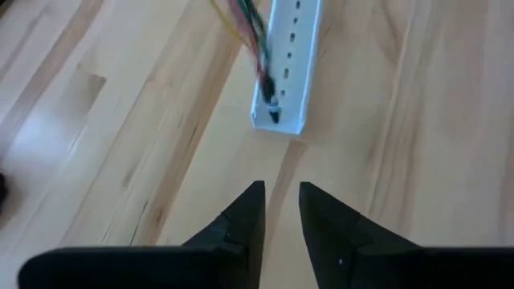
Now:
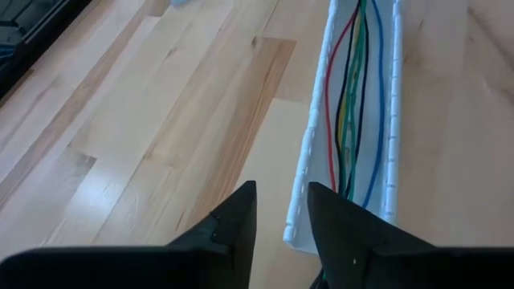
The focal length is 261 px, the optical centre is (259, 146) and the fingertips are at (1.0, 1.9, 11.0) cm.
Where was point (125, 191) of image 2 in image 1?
[135, 105]
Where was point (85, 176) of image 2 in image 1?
[98, 94]
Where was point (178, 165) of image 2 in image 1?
[175, 85]
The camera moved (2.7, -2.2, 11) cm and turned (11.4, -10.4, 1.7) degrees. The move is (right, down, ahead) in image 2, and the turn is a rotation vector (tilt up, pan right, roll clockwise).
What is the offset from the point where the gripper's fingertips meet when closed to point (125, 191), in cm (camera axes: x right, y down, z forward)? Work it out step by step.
Match in image 1: (135, 105)
Lens distortion: small
With the camera's turn undone = (135, 105) rotated by (-11.4, 10.4, -1.7) degrees = (190, 161)
Parallax in x = 190 − 125 = 65 px
Pixels from centre = 190 − 259 = -69 px
Depth = (focal length × move right − pixels from centre × move ahead) ÷ parallax = (261 × 2.7 − (-69) × 11) ÷ 65 = (704.7 − (-759)) ÷ 65 = 1463.7 ÷ 65 = 22.5 cm
Right of the camera = (x − centre x) × depth ÷ focal length = (125 − 259) × 22.5 ÷ 261 = -11.6 cm
Down from the camera = (y − centre y) × depth ÷ focal length = (191 − 146) × 22.5 ÷ 261 = 3.9 cm
Offset = (right, down, depth) − fingertips = (-11.6, 3.9, 22.5) − (1.0, 1.9, 11.0) = (-12.6, 2.0, 11.5) cm
Between the fingers? no
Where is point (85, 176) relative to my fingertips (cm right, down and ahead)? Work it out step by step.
Match in image 1: (98, 94)
Lens distortion: small
With the camera's turn undone = (98, 94) rotated by (-11.4, 10.4, -1.7) degrees = (159, 153)
Parallax in x = 159 − 85 = 74 px
Pixels from centre = 159 − 259 = -100 px
Depth = (focal length × move right − pixels from centre × move ahead) ÷ parallax = (261 × 2.7 − (-100) × 11) ÷ 74 = (704.7 − (-1100)) ÷ 74 = 1804.7 ÷ 74 = 24.4 cm
Right of the camera ≈ -16.5 cm
Down from the camera ≈ 2.8 cm
Offset = (right, down, depth) − fingertips = (-16.5, 2.8, 24.4) − (1.0, 1.9, 11.0) = (-17.5, 0.9, 13.4) cm
Between the fingers? no
